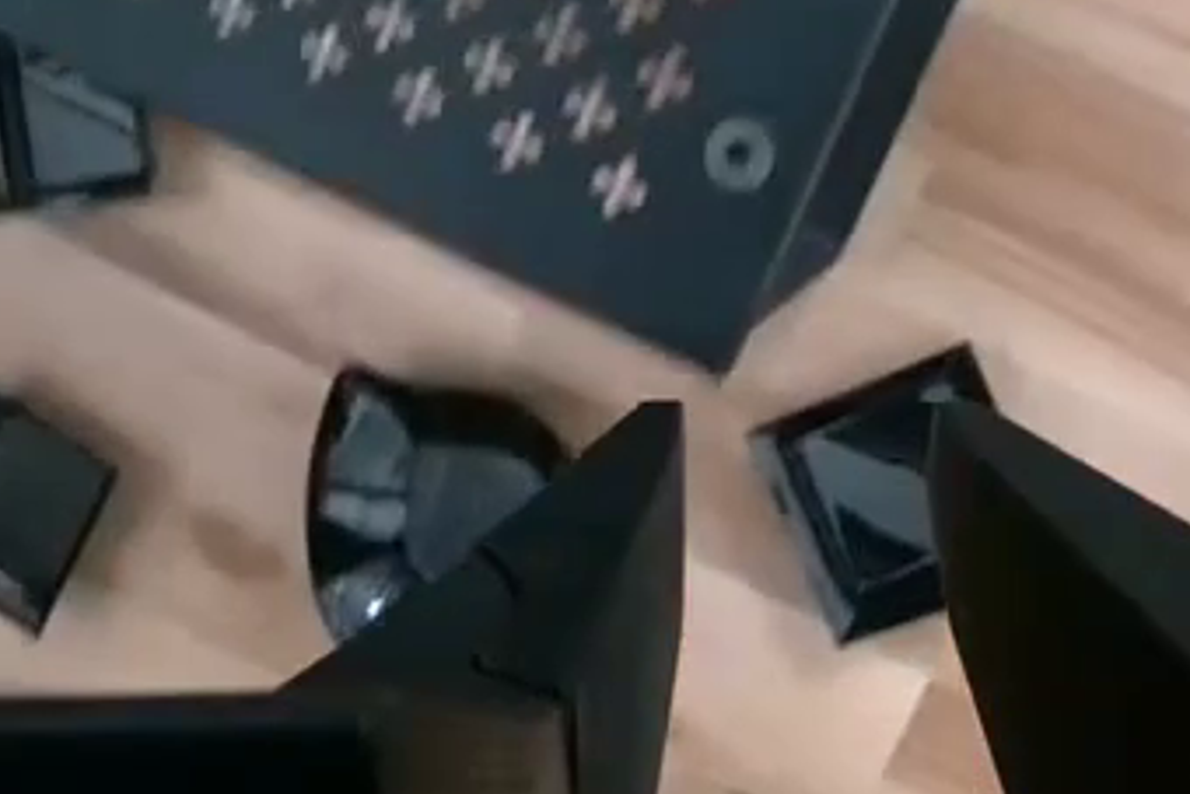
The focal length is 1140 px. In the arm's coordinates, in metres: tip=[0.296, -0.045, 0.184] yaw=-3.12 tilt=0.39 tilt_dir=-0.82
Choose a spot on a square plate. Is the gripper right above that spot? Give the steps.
Square plate: at (876, 487)
Where the gripper would land: (955, 268)
Gap right in the image ~ -0.019 m
Gap up in the image ~ -0.059 m
Image right, in the arm's axes = (cos(yaw), sin(yaw)) = (cos(-3.12), sin(-3.12)) = (-1.000, -0.022)
Image up, in the arm's axes = (-sin(yaw), cos(yaw)) = (0.022, -1.000)
Move = gap right * image right + gap up * image up = -0.019 * (-1.000, -0.022) + (-0.059) * (0.022, -1.000) = (0.018, 0.059) m
Goal = tip + move = (0.296, -0.045) + (0.018, 0.059) = (0.314, 0.014) m
Distance to move = sqrt(0.018**2 + 0.059**2) = 0.062 m
Lined up (within 0.02 m)? 0.062 >= 0.02, so no
